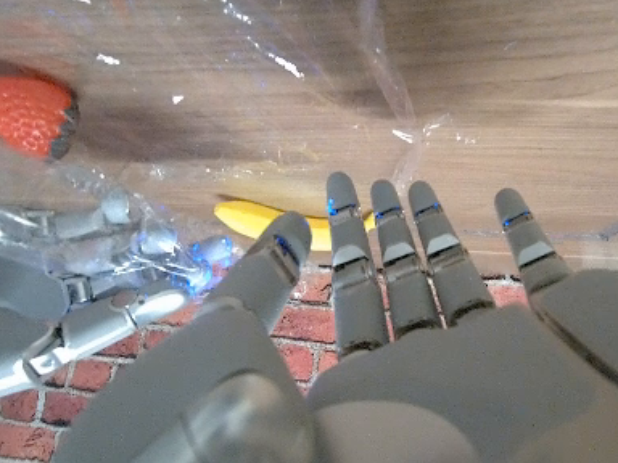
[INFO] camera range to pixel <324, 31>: 17 centimetres.
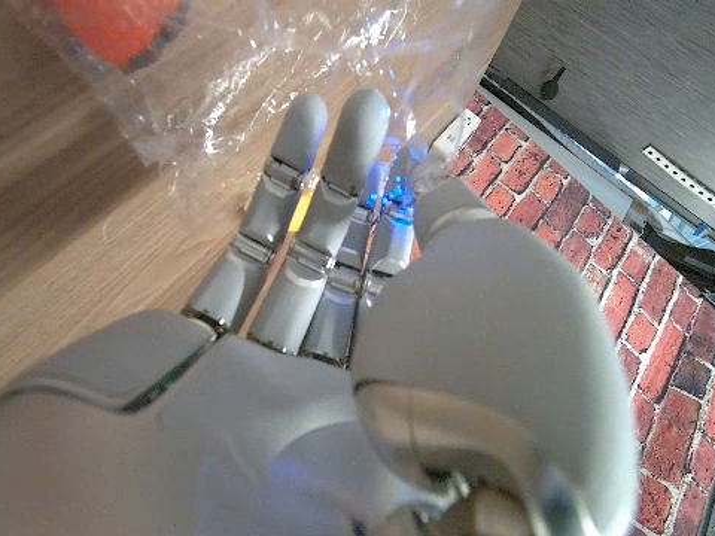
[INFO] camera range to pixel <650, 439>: 66 centimetres.
